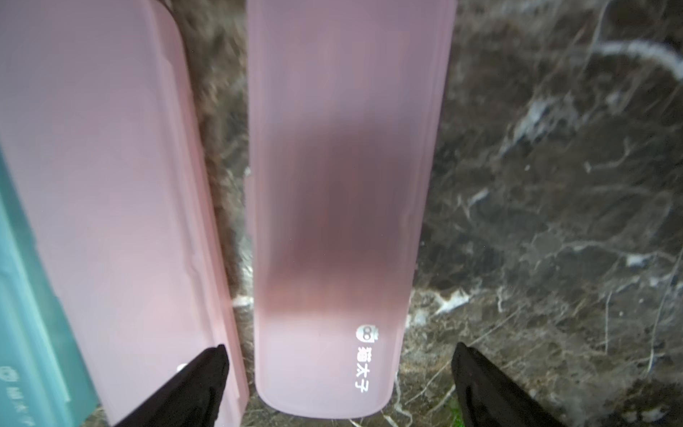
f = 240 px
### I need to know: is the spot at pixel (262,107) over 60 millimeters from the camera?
yep

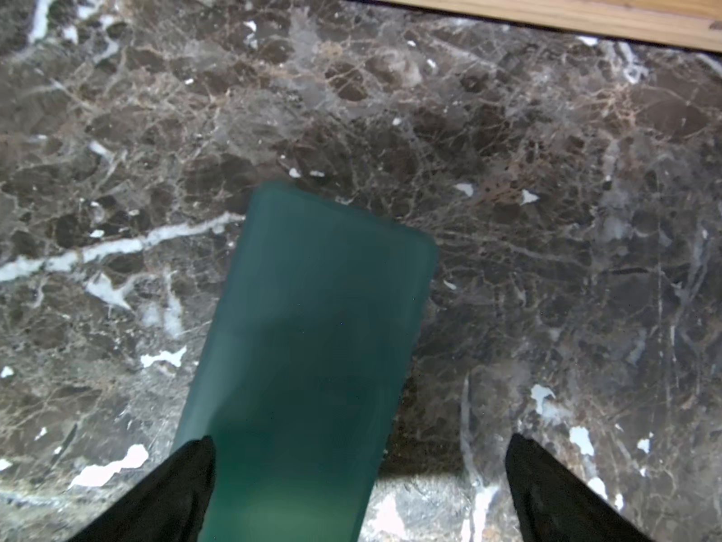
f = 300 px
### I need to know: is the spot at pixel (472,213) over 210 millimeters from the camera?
nope

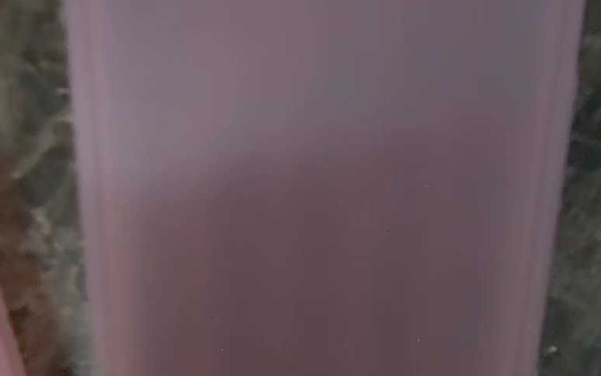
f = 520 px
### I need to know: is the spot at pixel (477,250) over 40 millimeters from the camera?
yep

